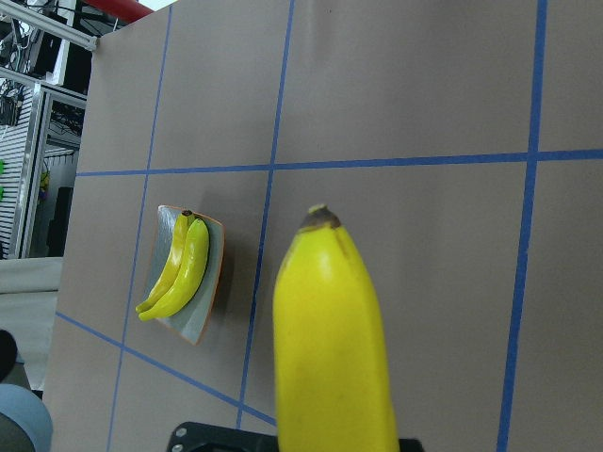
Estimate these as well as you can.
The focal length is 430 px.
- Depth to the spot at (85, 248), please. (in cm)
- It's roughly 116.6 cm from the lens.
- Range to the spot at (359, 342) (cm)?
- The camera is 13.5 cm from the spot at (359, 342).
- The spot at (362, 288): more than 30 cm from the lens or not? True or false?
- false
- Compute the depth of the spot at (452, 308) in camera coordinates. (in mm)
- The depth is 510 mm.
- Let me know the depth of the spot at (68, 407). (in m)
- 1.119 m or so.
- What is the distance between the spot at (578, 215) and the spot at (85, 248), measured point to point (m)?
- Around 1.130 m, point to point.
